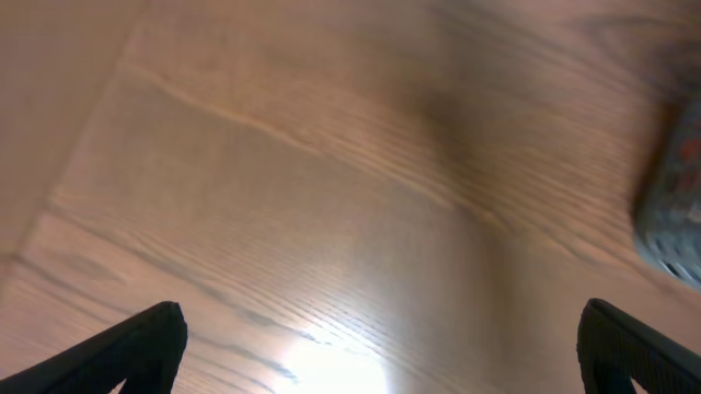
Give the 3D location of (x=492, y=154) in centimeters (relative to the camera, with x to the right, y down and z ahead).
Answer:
(15.6, -4.8, 39.6)

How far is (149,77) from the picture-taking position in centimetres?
44.2

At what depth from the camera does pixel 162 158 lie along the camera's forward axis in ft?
1.400

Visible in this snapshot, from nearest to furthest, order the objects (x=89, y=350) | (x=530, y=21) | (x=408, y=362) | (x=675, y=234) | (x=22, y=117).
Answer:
(x=89, y=350) < (x=675, y=234) < (x=408, y=362) < (x=530, y=21) < (x=22, y=117)

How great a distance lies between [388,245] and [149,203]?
0.286 meters

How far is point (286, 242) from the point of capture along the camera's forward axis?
15.83 inches

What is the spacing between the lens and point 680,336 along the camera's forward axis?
359mm

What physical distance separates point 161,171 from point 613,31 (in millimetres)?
553

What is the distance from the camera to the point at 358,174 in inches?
15.97

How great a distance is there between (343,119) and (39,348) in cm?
44.2

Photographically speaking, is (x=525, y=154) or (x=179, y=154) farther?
(x=179, y=154)

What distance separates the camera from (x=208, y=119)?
0.428 metres

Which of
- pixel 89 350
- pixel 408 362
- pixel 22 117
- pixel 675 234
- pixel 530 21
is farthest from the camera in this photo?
pixel 22 117

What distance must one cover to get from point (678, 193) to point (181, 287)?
1.702ft

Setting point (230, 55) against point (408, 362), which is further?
point (230, 55)

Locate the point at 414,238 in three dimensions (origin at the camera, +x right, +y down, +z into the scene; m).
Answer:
(0.068, 0.044, 0.392)

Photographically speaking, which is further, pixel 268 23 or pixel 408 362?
pixel 268 23

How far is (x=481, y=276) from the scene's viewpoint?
1.250 ft

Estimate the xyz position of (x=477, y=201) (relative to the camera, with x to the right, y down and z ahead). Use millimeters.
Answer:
(137, 5, 391)

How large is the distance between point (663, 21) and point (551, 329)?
0.370m

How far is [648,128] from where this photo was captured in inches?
15.23

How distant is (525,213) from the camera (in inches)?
15.18

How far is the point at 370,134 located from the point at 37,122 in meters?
0.423
